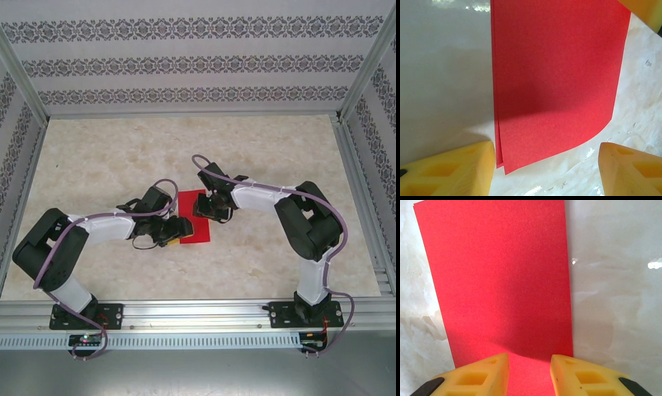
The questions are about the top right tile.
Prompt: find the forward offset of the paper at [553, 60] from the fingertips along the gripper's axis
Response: 2.4 cm

